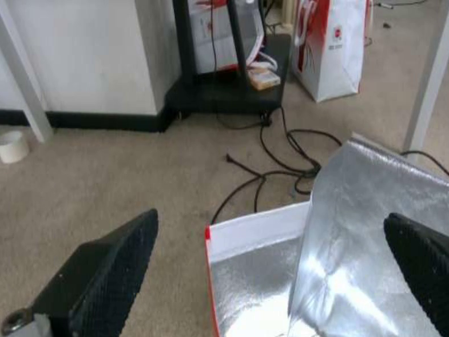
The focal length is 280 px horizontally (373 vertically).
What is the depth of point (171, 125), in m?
1.014
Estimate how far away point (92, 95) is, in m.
0.961
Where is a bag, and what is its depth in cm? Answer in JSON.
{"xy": [329, 39], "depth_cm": 97.0}
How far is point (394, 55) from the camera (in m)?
1.408
